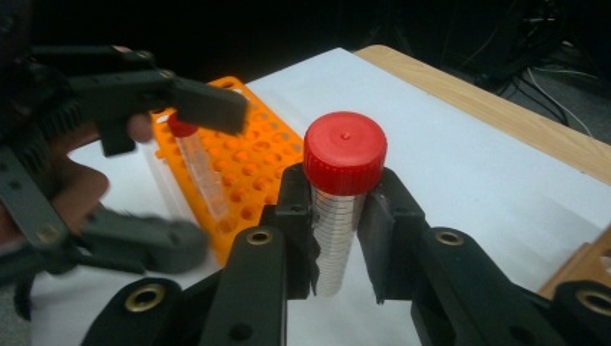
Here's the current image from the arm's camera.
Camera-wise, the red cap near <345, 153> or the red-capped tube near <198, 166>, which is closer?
the red cap
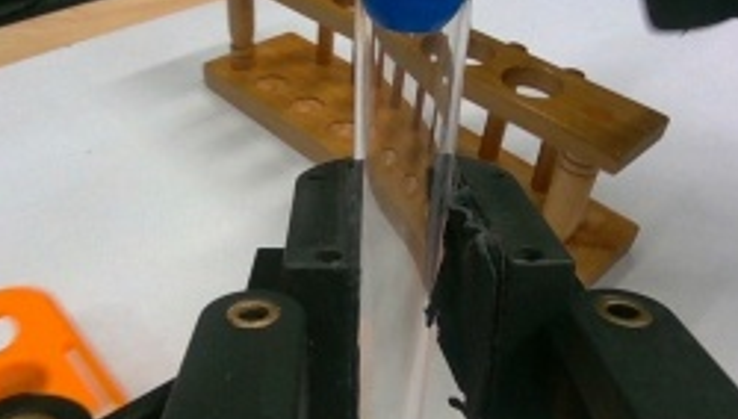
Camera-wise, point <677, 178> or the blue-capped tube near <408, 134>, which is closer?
the blue-capped tube near <408, 134>
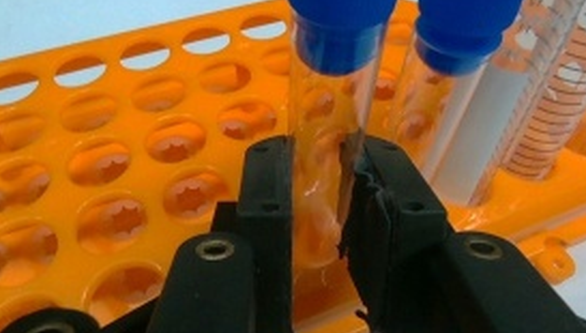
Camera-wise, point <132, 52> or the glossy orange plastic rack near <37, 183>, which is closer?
the glossy orange plastic rack near <37, 183>
